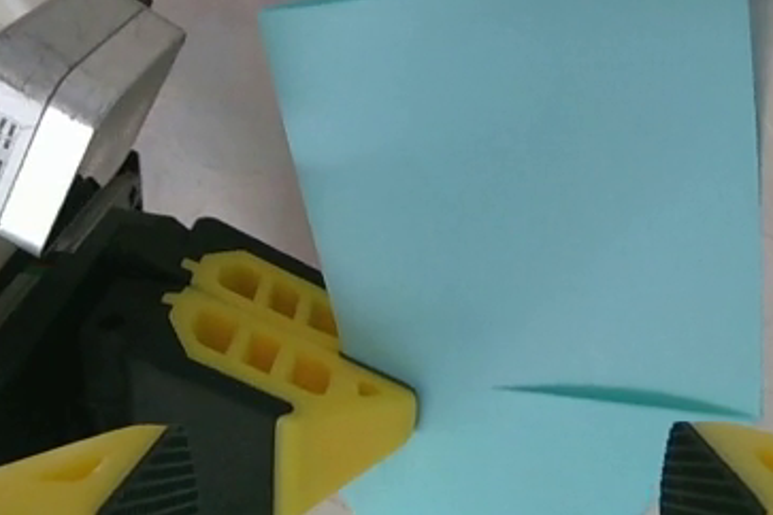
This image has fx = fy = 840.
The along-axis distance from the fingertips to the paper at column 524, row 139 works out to 9.3 centimetres.
